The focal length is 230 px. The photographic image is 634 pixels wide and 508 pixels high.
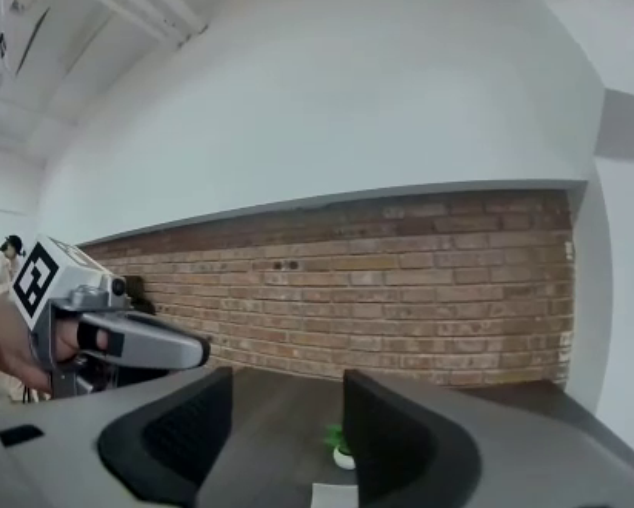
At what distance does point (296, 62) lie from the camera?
2.680ft

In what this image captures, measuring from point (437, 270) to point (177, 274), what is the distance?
3.994 ft

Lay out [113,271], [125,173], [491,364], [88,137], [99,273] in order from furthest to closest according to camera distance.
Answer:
[88,137], [113,271], [125,173], [491,364], [99,273]

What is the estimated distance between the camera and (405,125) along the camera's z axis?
0.676m

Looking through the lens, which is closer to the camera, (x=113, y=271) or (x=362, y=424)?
(x=362, y=424)

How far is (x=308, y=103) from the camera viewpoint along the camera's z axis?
2.577 ft

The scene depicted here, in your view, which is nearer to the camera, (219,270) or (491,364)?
(491,364)

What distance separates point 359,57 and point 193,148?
83.5 cm

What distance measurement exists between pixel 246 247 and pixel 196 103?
82.8 centimetres

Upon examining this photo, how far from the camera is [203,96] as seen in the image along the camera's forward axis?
0.982 m

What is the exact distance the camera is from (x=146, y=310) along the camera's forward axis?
113.8 cm

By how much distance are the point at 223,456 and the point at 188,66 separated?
1.846m

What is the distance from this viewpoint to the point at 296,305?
892 millimetres

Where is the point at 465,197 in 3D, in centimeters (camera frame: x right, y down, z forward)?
(50.8, -18.9, 72.9)

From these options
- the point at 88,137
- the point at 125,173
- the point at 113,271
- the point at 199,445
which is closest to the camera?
the point at 199,445

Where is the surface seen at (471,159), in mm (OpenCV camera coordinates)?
(463, -277, 611)

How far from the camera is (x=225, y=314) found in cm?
99.8

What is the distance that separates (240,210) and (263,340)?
0.554 meters

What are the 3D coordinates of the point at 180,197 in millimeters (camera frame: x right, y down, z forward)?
(-641, -272, 971)

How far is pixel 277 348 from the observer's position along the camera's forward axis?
0.902 m

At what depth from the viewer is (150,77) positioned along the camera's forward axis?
1.222 metres

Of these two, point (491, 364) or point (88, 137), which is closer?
point (491, 364)

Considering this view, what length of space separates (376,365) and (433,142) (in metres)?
0.757
